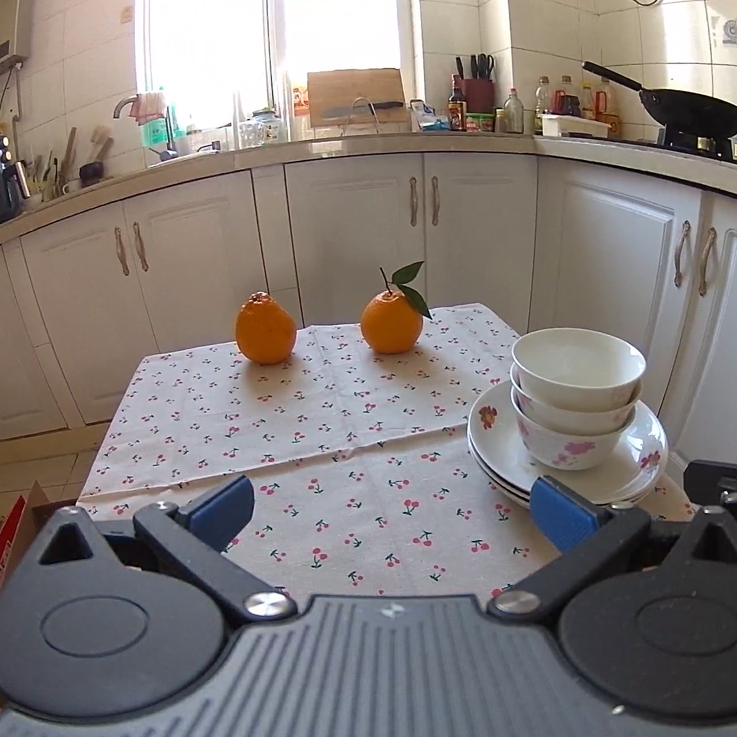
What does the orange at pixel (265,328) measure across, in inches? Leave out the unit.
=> 3.5
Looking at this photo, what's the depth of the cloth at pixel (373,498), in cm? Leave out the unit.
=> 35.4
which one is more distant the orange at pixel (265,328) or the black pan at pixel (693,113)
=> black pan
